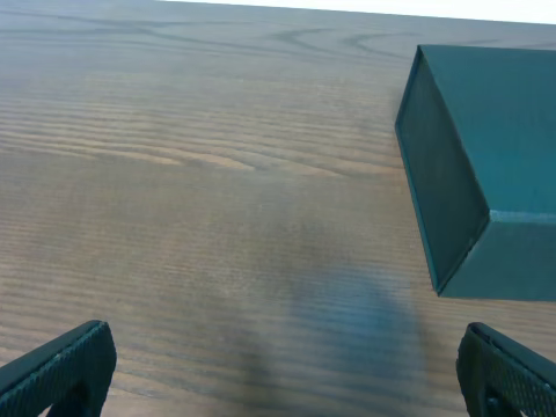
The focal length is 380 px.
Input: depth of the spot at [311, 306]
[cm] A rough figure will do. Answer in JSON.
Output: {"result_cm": 24}
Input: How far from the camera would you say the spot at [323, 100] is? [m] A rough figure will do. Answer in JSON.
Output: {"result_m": 0.39}
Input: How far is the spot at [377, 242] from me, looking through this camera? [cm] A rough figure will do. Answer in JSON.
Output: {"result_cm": 27}
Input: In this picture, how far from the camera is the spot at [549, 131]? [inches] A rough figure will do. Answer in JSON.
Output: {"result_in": 9}
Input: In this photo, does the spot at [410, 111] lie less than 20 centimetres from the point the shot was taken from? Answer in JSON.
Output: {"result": false}
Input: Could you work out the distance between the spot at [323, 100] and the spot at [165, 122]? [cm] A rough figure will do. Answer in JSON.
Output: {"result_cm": 16}
